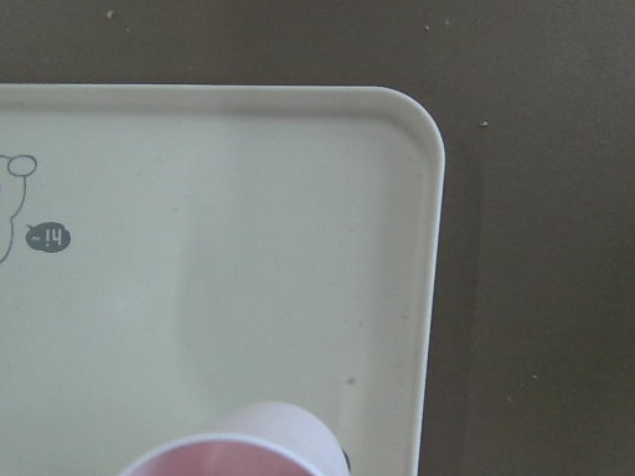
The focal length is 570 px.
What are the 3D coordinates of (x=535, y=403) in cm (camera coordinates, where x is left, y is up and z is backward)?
(-8.9, -6.8, -23.4)

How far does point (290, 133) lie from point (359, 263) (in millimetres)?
71

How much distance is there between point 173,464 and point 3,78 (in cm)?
24.8

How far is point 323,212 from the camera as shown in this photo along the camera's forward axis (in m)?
0.267

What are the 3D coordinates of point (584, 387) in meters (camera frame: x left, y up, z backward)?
(-0.108, -0.060, -0.230)

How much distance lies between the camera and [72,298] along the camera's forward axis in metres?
0.296

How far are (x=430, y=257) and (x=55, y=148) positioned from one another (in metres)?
0.209

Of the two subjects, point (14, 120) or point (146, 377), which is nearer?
point (146, 377)

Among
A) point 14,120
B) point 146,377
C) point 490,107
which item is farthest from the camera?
point 14,120

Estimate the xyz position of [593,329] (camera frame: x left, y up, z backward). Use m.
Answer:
(-0.112, -0.037, -0.232)

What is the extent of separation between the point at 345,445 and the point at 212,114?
17.0 cm

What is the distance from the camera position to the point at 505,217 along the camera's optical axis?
9.73 inches

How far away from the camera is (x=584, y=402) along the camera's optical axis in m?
0.230

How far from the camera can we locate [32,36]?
0.326 metres

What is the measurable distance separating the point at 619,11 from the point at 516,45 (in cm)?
4.3

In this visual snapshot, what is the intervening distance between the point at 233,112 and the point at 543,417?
0.197 meters

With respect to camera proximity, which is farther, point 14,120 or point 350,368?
point 14,120

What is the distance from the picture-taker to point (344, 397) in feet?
0.830

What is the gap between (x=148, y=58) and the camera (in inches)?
11.96

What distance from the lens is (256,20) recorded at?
0.290 metres

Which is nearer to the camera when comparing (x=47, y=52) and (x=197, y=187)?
(x=197, y=187)

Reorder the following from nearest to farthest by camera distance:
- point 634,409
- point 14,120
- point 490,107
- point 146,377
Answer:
point 634,409 → point 490,107 → point 146,377 → point 14,120

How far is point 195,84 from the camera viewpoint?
11.59 inches
